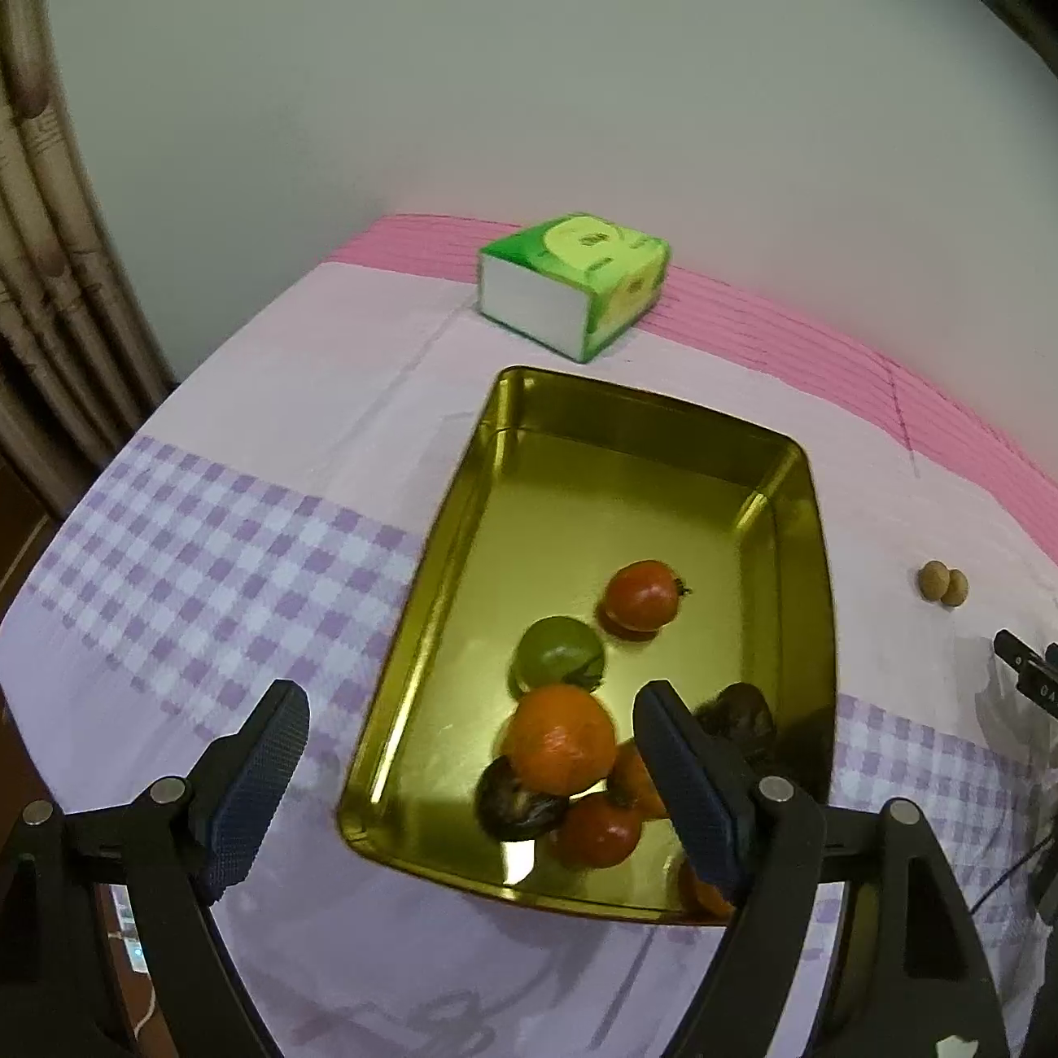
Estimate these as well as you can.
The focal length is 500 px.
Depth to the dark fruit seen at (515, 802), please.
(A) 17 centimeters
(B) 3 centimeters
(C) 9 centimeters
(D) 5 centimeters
(A)
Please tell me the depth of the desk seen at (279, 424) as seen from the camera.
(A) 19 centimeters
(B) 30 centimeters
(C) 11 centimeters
(B)
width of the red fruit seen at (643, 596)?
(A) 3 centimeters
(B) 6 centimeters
(A)
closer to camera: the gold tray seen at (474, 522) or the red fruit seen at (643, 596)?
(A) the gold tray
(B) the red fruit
(B)
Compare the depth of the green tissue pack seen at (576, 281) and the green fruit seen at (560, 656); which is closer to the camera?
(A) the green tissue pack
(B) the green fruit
(B)
